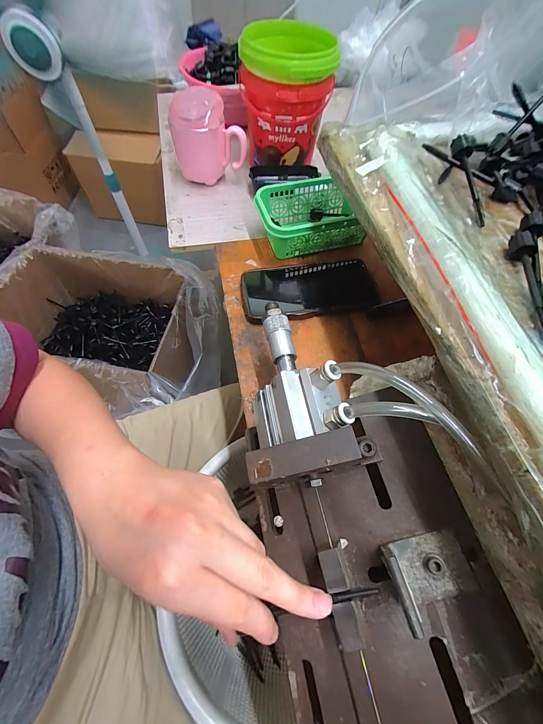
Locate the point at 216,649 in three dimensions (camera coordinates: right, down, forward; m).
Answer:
(-0.074, 0.386, 0.384)

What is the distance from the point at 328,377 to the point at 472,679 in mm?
194

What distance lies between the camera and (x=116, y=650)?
1.013 ft

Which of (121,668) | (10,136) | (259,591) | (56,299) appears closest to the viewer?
(259,591)

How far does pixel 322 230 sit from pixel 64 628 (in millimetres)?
500

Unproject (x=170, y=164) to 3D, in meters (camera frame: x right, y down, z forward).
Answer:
(-0.174, -0.342, 0.495)

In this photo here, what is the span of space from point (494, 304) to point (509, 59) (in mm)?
229

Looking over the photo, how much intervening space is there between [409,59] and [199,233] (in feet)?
1.32

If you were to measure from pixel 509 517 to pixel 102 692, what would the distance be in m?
0.41

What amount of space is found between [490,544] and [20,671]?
369 millimetres

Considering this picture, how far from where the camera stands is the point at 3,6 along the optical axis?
574mm

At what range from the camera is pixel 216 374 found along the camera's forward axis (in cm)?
69.3

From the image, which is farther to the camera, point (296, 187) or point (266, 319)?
point (296, 187)

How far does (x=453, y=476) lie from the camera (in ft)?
0.73

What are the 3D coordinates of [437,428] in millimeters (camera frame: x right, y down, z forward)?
(138, 55, 238)

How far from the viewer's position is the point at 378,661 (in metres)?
0.18

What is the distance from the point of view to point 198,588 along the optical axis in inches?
5.33

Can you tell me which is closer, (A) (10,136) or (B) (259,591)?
(B) (259,591)

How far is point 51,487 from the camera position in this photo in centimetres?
32.8

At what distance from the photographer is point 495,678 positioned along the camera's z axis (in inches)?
6.48

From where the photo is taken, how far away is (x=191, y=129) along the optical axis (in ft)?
1.31

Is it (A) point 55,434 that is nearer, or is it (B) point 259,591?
(B) point 259,591

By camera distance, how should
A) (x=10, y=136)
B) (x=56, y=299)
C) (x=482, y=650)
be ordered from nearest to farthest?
(x=482, y=650) < (x=56, y=299) < (x=10, y=136)
